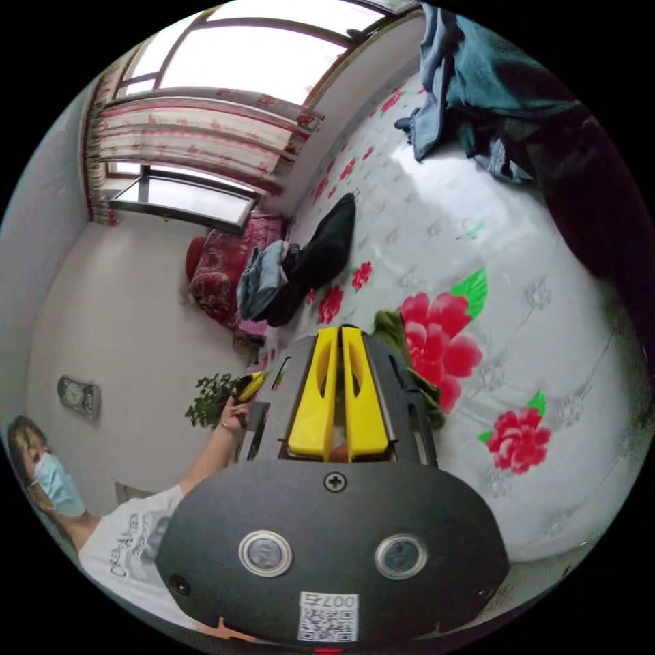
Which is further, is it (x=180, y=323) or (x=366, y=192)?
(x=180, y=323)

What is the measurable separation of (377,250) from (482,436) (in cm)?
58.9

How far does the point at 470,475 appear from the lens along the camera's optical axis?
211 millimetres

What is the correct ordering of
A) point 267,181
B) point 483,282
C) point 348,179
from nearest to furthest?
point 483,282, point 348,179, point 267,181

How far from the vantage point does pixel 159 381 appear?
1566mm

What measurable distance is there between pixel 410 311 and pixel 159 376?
2352 mm

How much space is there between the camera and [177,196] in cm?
156.7

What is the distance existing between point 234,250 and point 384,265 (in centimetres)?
179.8

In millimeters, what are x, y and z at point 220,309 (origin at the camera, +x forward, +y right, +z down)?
(1913, -1151, -273)

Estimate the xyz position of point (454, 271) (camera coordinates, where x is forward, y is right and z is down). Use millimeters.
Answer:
(337, 273, -131)

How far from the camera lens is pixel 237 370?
6.862 ft

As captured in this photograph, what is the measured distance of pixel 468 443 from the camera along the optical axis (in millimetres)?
238

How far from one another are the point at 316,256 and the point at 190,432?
2174mm

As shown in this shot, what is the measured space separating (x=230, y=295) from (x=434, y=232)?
1825 mm

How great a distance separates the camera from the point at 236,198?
202.3 centimetres

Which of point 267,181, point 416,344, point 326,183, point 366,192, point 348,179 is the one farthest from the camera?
point 267,181

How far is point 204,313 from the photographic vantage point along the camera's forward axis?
6.697 feet

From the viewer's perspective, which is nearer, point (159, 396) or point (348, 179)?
point (348, 179)

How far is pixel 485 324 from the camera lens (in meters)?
0.266

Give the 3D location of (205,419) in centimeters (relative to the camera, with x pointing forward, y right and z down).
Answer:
(125.1, -94.6, 66.8)

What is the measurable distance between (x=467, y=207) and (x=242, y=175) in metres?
2.348

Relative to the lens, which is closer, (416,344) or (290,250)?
(416,344)

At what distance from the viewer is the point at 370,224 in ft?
2.197
